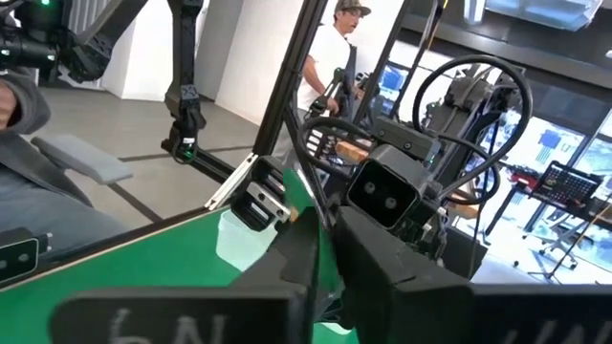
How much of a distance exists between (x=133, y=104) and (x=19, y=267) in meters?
3.674

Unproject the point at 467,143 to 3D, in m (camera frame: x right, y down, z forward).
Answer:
(0.182, -0.028, 0.345)

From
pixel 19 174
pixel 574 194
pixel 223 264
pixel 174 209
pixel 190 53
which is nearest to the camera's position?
pixel 223 264

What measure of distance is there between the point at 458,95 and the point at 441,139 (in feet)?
0.213

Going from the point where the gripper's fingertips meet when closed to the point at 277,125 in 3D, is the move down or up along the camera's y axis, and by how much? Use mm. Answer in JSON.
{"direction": "up", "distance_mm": 112}

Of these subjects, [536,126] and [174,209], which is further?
[536,126]

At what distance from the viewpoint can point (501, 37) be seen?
3.386 metres

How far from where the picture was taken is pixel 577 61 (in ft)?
10.523

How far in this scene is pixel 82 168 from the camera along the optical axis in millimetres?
677

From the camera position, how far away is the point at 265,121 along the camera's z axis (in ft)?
2.217

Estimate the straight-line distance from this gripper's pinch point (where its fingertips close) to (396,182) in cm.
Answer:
12.0

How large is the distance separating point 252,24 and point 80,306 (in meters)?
4.447

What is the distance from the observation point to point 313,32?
61.5 centimetres

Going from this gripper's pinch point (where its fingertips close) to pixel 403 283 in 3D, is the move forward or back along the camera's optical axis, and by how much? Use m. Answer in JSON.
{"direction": "back", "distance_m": 0.050}

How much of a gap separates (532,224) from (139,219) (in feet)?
12.808

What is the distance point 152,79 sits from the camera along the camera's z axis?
3.432 metres

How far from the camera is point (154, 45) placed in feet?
10.780

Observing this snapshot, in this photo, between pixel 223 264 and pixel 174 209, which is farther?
pixel 174 209

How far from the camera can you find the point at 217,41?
4.179 metres

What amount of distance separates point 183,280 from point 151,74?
3548mm

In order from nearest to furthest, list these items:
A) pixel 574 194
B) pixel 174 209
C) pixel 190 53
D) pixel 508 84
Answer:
pixel 508 84
pixel 190 53
pixel 174 209
pixel 574 194

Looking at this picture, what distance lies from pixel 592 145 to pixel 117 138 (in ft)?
15.173

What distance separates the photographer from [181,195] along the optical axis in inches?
84.57

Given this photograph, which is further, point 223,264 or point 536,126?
point 536,126

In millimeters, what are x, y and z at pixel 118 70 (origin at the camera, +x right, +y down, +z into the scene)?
(-1943, -1030, 3207)

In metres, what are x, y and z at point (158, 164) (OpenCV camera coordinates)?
(-1.148, -0.033, 2.429)

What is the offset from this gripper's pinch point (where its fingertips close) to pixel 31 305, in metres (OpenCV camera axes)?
(-0.293, 0.122, 0.208)
